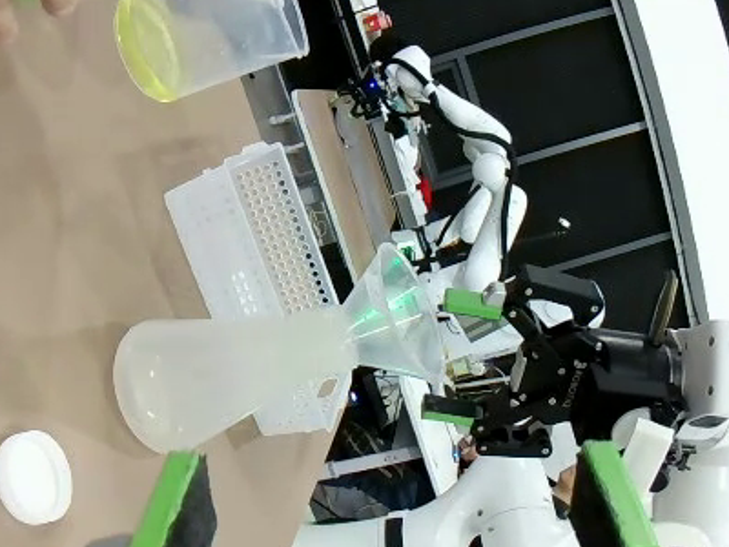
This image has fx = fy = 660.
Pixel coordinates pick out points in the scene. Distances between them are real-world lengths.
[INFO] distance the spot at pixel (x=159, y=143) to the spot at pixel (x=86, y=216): 18 cm
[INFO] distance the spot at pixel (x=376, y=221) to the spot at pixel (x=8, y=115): 201 cm
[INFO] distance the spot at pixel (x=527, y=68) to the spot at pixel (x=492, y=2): 48 cm
